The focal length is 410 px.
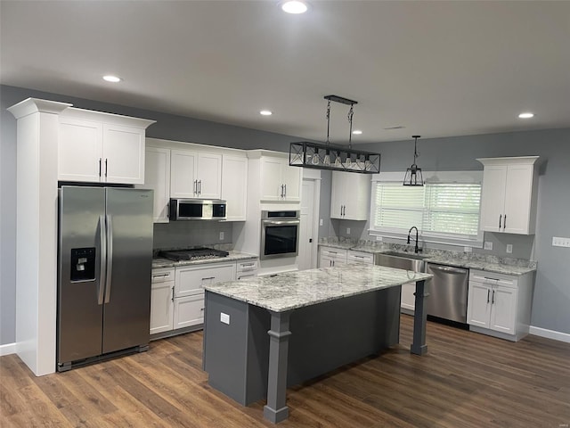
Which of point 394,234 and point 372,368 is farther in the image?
point 394,234

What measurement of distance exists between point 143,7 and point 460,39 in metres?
1.80

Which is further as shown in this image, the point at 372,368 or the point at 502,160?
the point at 502,160

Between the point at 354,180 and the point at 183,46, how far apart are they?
4.94 meters

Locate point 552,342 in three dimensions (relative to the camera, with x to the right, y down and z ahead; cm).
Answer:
(340, 163, 519)

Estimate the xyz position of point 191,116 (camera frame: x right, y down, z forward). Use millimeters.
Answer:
(-1216, -1262, 5285)

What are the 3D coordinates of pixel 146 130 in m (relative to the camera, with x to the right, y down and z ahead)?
(-1.70, -1.02, 5.01)

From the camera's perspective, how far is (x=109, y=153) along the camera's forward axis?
415cm

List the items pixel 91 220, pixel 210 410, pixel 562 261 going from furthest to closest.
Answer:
pixel 562 261 → pixel 91 220 → pixel 210 410

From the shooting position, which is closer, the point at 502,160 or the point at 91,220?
the point at 91,220

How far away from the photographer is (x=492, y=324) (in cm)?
530

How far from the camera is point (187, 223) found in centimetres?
544

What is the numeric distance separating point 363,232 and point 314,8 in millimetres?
5644

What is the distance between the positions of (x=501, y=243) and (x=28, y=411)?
18.9ft

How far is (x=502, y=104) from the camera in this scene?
398 cm

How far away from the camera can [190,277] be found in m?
4.93

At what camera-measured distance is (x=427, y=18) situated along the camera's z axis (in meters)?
2.15

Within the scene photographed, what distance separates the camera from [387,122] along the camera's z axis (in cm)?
514

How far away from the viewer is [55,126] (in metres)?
3.71

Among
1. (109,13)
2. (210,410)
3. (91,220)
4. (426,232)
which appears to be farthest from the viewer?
(426,232)

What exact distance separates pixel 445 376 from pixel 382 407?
1.04 m

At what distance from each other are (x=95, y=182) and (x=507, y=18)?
370 centimetres

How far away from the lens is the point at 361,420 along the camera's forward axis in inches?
126
